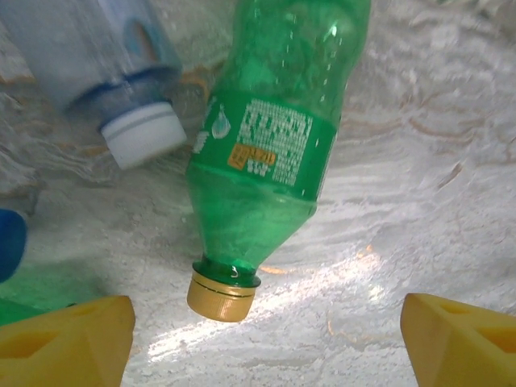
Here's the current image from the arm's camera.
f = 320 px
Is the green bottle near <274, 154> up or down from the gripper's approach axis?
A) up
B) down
A) up

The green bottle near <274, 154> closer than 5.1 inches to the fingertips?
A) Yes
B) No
A) Yes

